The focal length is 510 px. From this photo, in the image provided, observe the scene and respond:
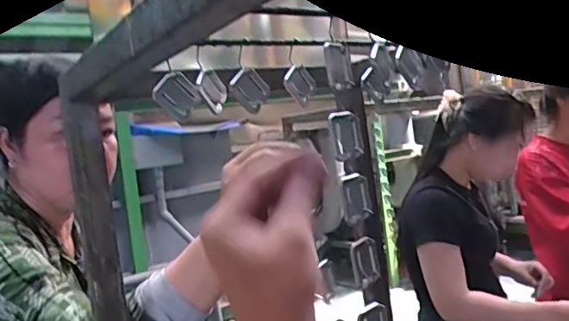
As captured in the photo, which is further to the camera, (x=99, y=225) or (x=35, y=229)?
(x=35, y=229)

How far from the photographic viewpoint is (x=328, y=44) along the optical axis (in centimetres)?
40.8

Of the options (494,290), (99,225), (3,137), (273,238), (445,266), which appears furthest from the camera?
(494,290)

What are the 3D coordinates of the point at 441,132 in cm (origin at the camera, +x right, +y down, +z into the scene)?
(40.0, -7.1, 130.6)

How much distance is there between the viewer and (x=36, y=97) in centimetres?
76.7

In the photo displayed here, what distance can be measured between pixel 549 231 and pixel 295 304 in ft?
4.40

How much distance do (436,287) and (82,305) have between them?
80.1 centimetres

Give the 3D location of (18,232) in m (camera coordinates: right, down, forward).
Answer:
(-0.368, 0.100, 0.709)

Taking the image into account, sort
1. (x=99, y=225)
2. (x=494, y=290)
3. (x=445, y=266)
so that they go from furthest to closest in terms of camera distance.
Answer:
(x=494, y=290)
(x=445, y=266)
(x=99, y=225)

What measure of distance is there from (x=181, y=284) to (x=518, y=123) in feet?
3.02

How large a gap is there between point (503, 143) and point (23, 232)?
3.310ft

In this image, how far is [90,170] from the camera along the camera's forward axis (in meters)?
0.51

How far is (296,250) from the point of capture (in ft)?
0.94

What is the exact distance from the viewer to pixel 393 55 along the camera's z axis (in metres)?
0.46

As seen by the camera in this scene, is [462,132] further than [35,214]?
Yes

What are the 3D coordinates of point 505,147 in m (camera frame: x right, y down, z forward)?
(0.518, -0.031, 1.202)

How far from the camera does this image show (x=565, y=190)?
1.39 meters

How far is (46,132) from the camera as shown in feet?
2.69

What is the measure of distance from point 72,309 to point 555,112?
1372 millimetres

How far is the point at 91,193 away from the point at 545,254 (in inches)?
53.19

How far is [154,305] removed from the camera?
22.95 inches

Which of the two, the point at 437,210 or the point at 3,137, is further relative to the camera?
the point at 437,210

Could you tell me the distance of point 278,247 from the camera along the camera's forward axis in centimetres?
28.6
